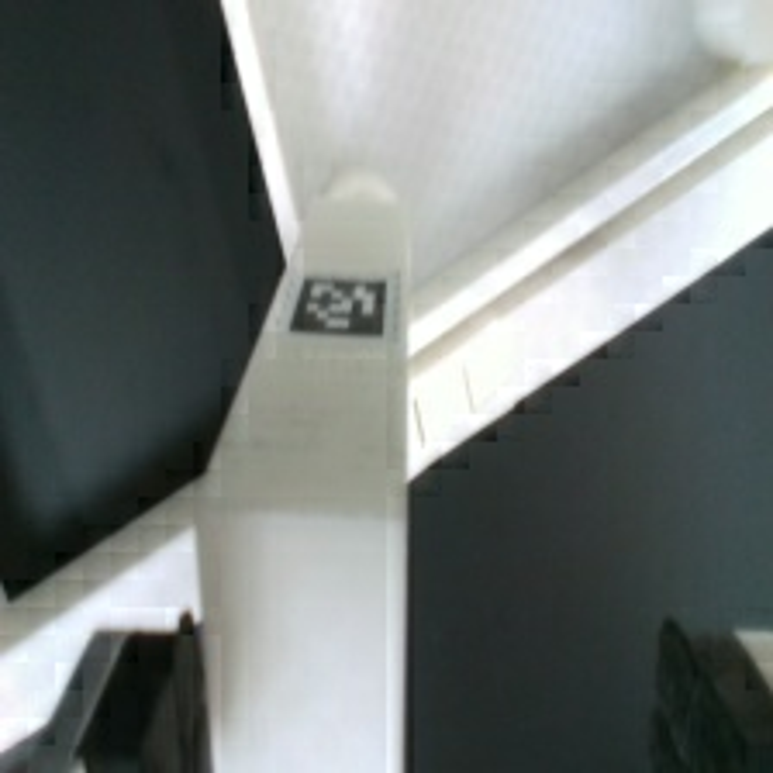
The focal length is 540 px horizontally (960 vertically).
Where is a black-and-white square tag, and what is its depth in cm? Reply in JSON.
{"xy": [336, 308], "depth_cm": 12.4}
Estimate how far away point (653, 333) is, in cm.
24.5
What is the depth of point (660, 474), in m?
0.257
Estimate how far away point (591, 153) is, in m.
0.224
